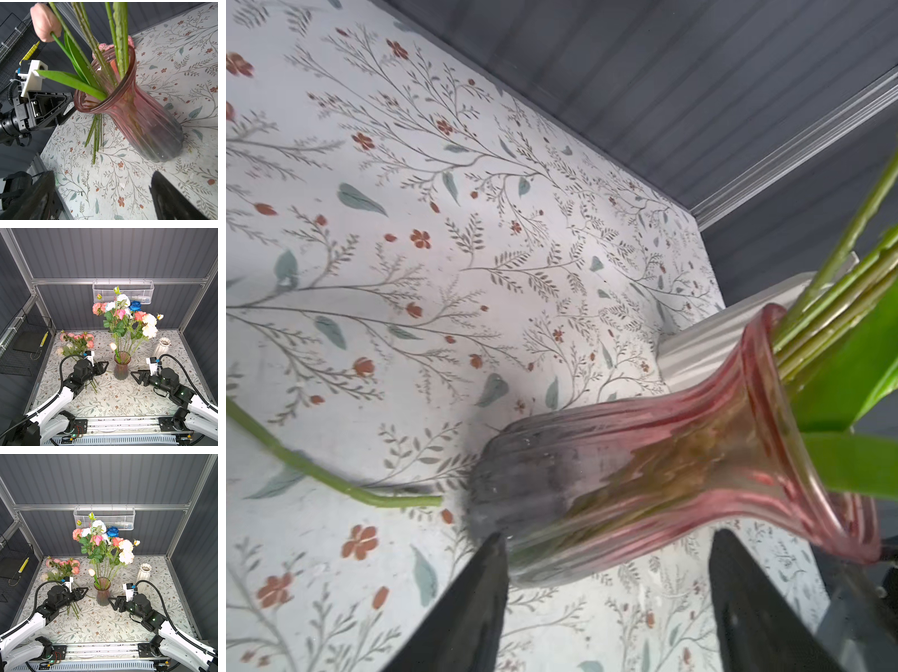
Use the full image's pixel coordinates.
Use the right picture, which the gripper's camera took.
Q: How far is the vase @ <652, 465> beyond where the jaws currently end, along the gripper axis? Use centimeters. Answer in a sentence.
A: In the pointing direction, the distance still to close between the jaws and the vase @ <652, 465> is 7.0 centimeters.
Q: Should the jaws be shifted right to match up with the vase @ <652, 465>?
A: Yes.
